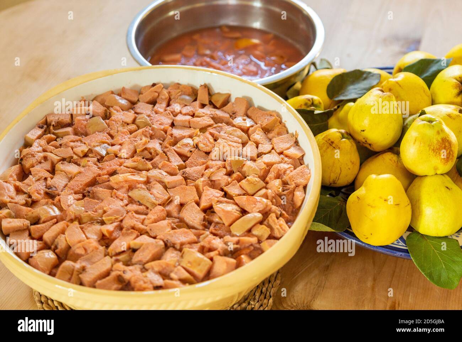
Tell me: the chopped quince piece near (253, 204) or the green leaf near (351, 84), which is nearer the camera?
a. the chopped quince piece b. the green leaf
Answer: a.
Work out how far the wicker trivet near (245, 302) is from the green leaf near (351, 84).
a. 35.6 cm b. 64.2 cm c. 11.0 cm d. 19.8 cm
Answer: a.
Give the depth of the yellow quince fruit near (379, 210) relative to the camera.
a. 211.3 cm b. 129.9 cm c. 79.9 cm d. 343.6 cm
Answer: c.
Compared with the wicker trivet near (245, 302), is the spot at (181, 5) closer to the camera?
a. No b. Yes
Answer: a.
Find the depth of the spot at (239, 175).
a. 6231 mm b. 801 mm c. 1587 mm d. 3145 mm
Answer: b.
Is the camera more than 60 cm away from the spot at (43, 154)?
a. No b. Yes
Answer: b.
